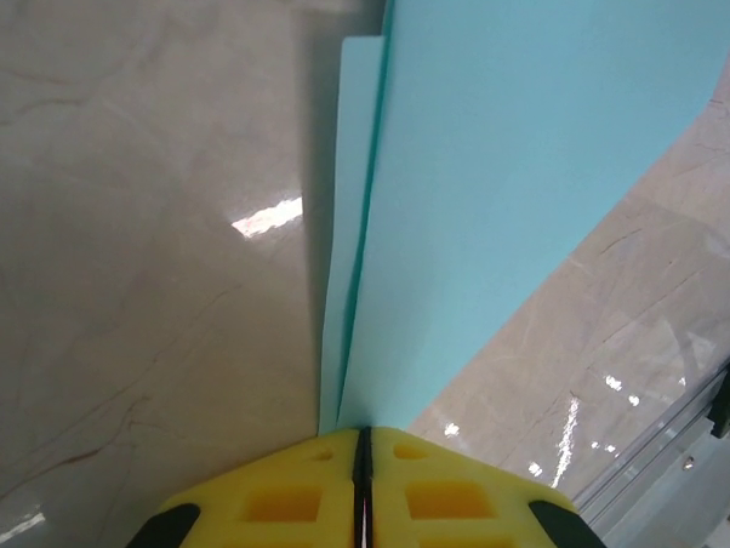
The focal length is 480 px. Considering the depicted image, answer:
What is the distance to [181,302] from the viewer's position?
0.193 feet

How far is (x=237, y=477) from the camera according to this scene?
70mm

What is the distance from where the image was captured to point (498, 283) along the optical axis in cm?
9.8

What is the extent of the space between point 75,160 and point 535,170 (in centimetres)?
7.5

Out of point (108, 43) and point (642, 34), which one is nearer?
point (108, 43)

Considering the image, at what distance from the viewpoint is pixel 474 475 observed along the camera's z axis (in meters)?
0.070

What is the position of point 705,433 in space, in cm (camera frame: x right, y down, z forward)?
(22.6, 10.6, 31.7)

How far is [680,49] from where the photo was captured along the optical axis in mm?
101

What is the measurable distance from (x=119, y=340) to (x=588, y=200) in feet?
0.316

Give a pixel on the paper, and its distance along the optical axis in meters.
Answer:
(522, 198), 0.091 meters

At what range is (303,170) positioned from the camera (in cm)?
6.1

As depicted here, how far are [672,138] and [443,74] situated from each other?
0.080 m

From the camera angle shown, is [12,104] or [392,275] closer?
[12,104]

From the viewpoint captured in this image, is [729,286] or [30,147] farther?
[729,286]

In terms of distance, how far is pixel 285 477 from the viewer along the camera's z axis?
0.230ft

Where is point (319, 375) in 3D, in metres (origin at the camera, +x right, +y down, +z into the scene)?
(-0.008, 0.017, 0.079)

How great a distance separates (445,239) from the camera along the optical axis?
83 mm

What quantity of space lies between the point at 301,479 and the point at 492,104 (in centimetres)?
6.5
